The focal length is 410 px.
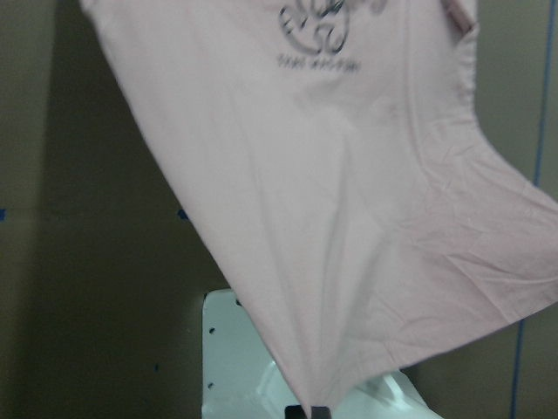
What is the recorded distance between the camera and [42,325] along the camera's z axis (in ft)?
1.215

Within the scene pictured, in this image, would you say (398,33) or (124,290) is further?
(398,33)

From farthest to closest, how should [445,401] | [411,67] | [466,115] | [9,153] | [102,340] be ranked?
[445,401] → [466,115] → [411,67] → [102,340] → [9,153]

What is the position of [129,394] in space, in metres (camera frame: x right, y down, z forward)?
(-0.151, 0.185, 0.408)

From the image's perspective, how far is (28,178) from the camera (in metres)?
0.357

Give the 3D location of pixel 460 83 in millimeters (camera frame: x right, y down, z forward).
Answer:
(228, -161, 509)

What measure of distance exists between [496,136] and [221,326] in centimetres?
46.4

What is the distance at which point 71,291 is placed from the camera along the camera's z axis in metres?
0.378

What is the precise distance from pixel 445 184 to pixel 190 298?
30.4cm

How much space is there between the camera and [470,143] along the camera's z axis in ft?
1.618

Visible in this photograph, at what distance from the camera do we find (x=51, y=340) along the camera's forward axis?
374 millimetres

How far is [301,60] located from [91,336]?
1.067 ft

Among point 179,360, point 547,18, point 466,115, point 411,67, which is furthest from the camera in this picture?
point 547,18

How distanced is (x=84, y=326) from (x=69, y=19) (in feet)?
0.924

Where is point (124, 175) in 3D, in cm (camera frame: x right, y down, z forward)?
(-14.9, -3.5, 39.0)

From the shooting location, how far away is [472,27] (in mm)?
517

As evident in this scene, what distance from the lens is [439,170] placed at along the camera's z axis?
1.496 feet

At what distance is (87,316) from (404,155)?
35.5 centimetres

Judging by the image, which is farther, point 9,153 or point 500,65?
point 500,65

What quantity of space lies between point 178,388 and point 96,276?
14.9 centimetres

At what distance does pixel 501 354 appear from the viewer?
593 millimetres

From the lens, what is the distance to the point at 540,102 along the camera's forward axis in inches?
24.35
